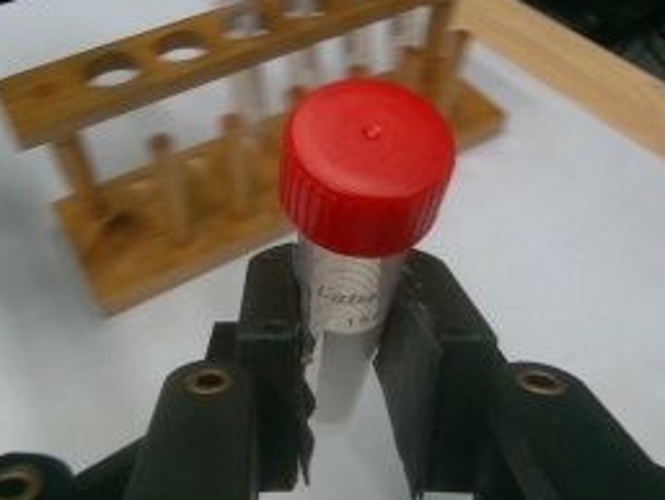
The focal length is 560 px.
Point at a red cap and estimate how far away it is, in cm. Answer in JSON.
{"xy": [368, 141], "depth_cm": 5.5}
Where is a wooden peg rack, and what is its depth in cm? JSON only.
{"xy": [143, 244], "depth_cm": 25.8}
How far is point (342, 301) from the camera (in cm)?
7.5
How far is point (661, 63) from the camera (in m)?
1.404
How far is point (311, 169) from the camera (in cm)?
5.3
